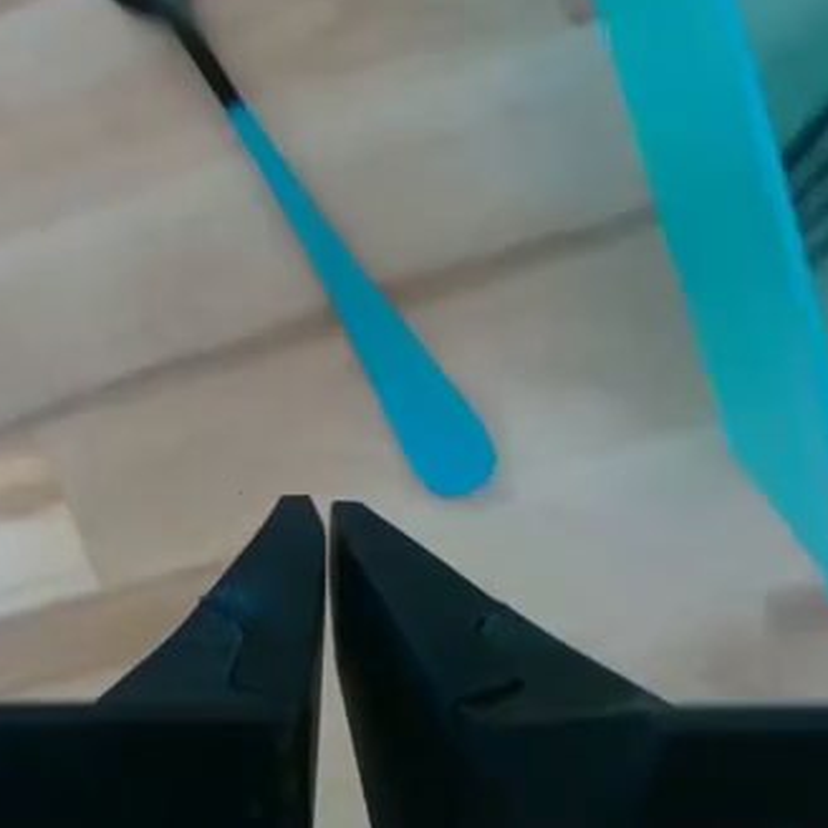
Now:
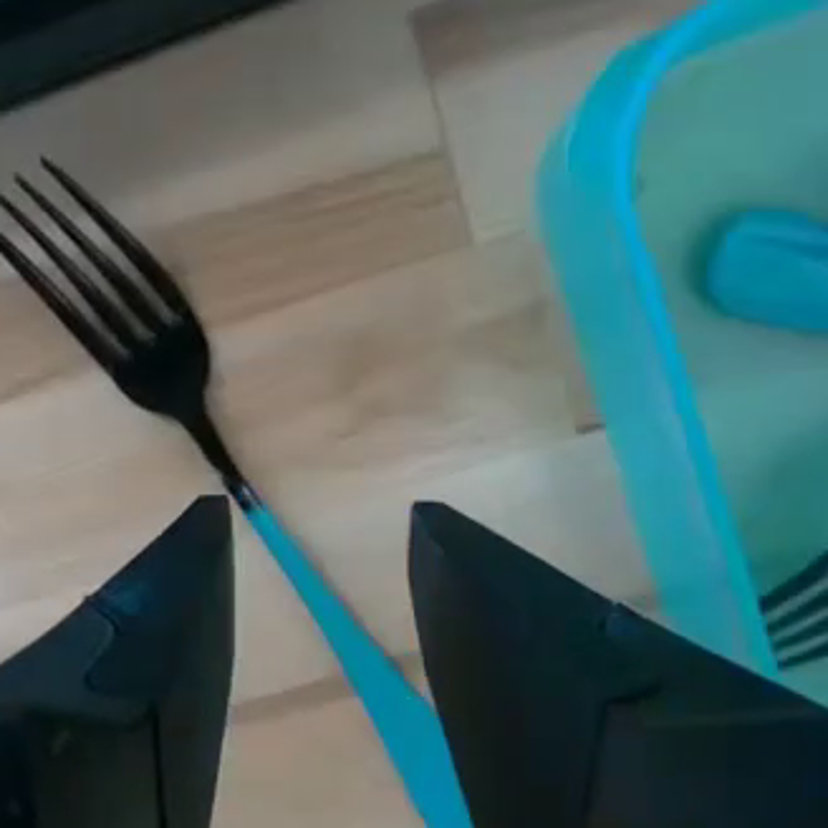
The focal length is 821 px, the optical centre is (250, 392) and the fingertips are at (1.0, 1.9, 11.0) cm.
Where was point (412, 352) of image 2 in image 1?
out of view
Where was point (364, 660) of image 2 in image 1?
[353, 291]
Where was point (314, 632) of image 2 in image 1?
[300, 260]
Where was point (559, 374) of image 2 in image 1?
out of view
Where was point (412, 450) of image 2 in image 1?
[398, 46]
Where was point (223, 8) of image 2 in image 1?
out of view
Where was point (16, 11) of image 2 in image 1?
out of view
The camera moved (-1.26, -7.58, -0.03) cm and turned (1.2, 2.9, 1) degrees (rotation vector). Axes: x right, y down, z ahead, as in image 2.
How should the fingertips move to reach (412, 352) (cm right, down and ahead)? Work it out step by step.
Match in image 1: out of view, so can't triangulate
Depth ≈ 15.7 cm
Right of the camera = (x − centre x) × depth / focal length = (412 − 250) × 15.7 / 821 = 3.1 cm
Down from the camera = (y − centre y) × depth / focal length = (352 − 392) × 15.7 / 821 = -0.8 cm
From the fingertips = (right, down, depth) − fingertips = (3.1, -0.8, 15.7) − (1.0, 1.9, 11.0) = (2.1, -2.7, 4.7) cm
Between the fingers? no
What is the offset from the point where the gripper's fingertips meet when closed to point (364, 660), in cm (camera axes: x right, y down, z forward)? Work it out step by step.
Match in image 1: (353, 291)
Lens distortion: small
Without the rotation = (353, 291) rotated by (-1.2, -2.9, -1) degrees = (309, 307)
Parallax in y = 307 − 660 = -353 px
Pixels from centre = 307 − 392 = -85 px
Depth = (focal length × move down − pixels from centre × move ahead) / parallax = (821 × (-7.58) − (-85) × (-0.03)) / (-353) = (-6223.18 − 2.55) / (-353) = -6225.73 / (-353) = 17.6 cm
Right of the camera = (x − centre x) × depth / focal length = (364 − 250) × 17.6 / 821 = 2.4 cm
Down from the camera = (y − centre y) × depth / focal length = (660 − 392) × 17.6 / 821 = 5.7 cm
From the fingertips = (right, down, depth) − fingertips = (2.4, 5.7, 17.6) − (1.0, 1.9, 11.0) = (1.4, 3.8, 6.6) cm
Between the fingers? no
